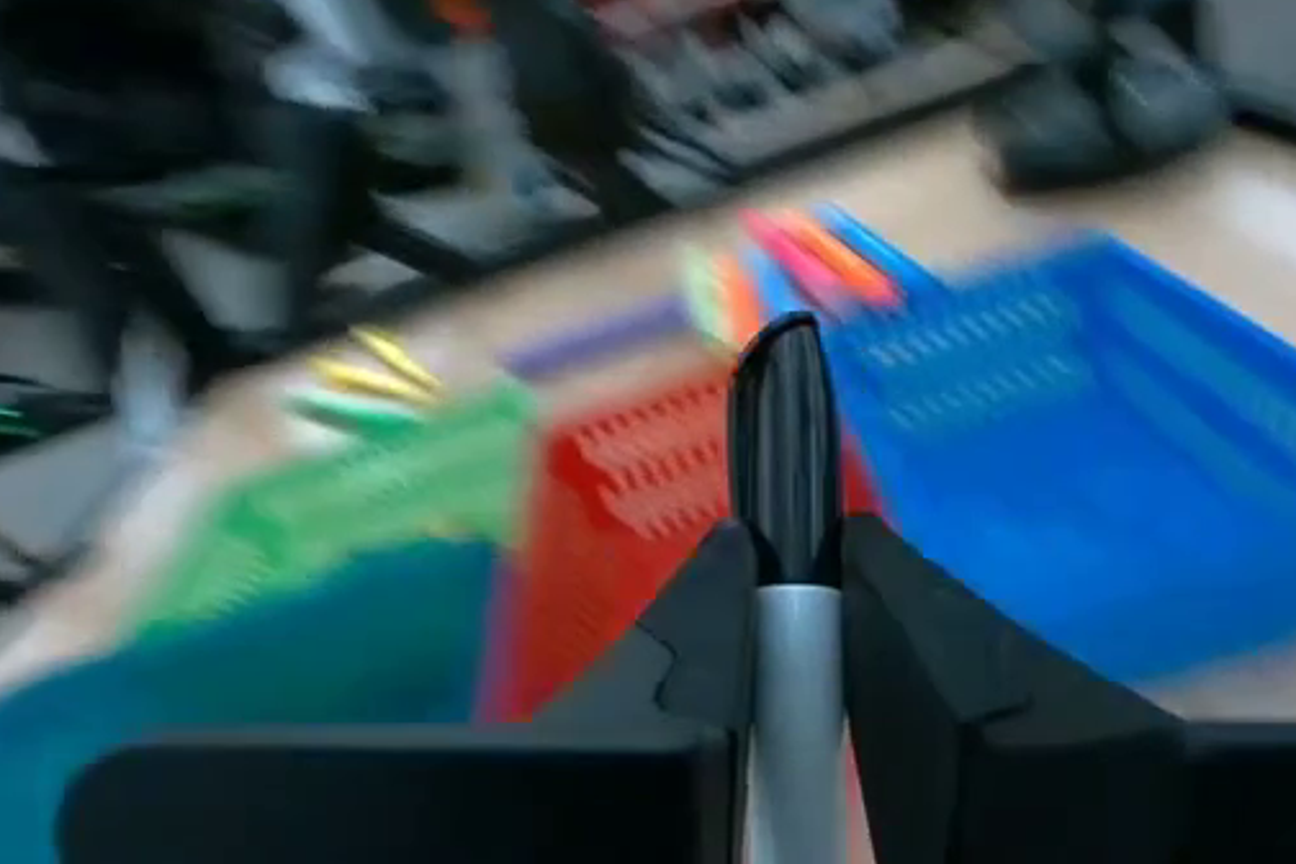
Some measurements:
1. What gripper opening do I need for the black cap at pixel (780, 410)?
13 mm.
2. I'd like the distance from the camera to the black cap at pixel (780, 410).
102 mm.
